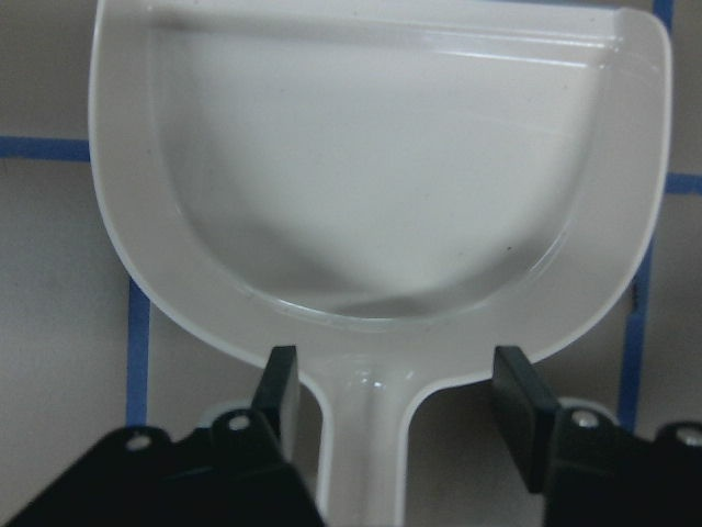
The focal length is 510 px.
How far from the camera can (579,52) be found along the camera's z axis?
0.228m

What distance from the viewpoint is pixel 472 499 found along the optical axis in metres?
0.239

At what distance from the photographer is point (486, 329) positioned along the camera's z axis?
220 millimetres

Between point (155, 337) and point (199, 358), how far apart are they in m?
0.023

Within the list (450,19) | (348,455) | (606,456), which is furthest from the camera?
(450,19)

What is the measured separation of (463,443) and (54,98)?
25.0 centimetres

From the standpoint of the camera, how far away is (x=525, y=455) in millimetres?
119

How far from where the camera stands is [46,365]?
23.4 centimetres

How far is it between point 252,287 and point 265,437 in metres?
0.139

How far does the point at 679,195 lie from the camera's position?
0.819 feet

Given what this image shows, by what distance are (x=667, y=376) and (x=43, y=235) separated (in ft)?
0.999

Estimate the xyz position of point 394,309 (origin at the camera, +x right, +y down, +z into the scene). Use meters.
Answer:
(0.018, 0.021, 0.232)

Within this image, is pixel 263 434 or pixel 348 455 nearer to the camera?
pixel 263 434

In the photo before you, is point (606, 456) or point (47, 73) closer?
point (606, 456)

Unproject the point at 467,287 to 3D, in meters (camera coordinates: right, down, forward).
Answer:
(0.052, 0.011, 0.234)

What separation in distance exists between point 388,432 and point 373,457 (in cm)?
1.0

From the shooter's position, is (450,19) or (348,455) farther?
(450,19)

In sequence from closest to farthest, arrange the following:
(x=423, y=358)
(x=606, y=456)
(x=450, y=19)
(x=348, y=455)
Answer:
(x=606, y=456)
(x=348, y=455)
(x=423, y=358)
(x=450, y=19)

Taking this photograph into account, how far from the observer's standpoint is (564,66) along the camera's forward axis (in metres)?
0.230

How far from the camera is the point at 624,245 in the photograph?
217 mm

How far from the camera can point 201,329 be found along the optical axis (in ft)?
0.645

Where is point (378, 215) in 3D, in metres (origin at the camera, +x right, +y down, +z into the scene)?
(0.011, -0.021, 0.232)

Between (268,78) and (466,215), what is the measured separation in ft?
0.359
